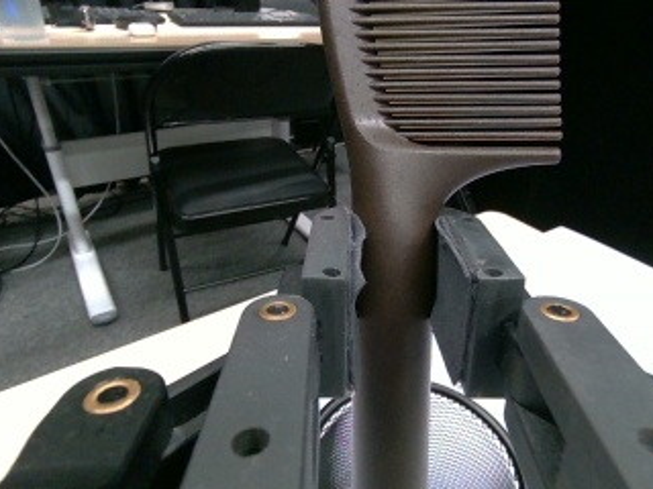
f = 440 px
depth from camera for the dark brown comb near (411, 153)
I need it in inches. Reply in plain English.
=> From where the picture was taken, the dark brown comb near (411, 153) is about 3.7in away.
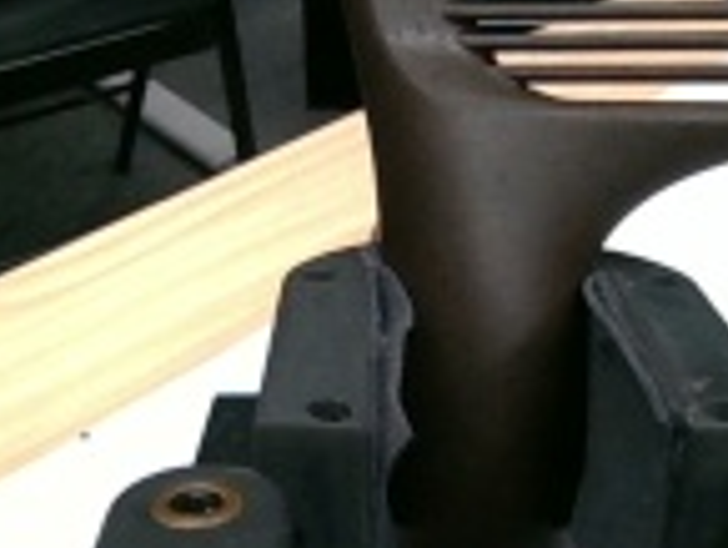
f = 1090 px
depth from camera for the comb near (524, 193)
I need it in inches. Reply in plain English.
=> From where the picture was taken, the comb near (524, 193) is about 3.9in away.
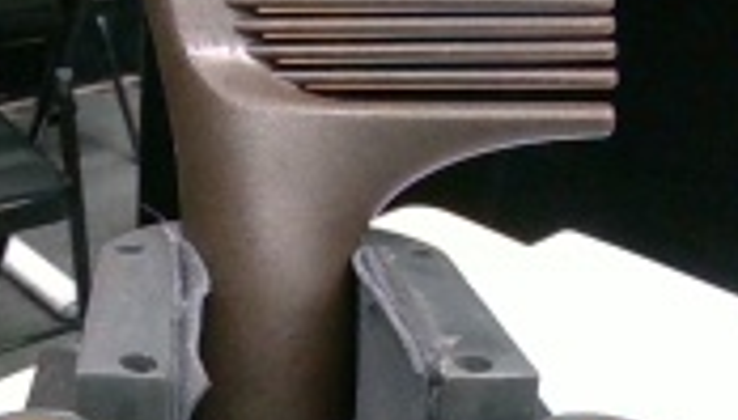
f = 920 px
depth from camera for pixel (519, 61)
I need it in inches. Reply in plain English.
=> From where the picture was taken, pixel (519, 61) is about 4.2in away.
